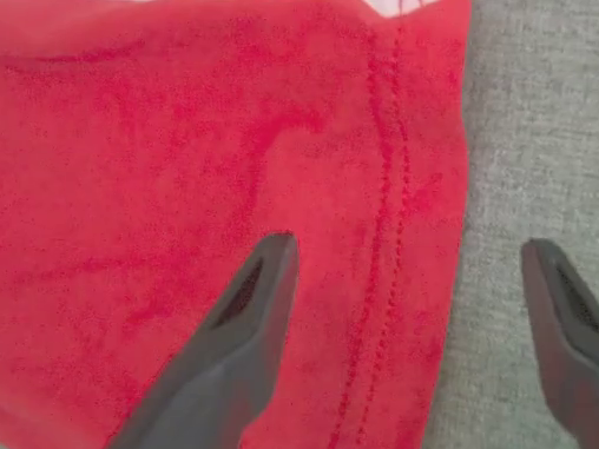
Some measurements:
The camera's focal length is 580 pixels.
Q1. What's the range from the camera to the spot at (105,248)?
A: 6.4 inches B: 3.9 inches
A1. A

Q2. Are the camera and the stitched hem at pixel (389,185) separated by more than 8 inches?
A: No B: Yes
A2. A

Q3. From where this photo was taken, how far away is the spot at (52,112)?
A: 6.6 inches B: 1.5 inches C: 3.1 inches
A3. A

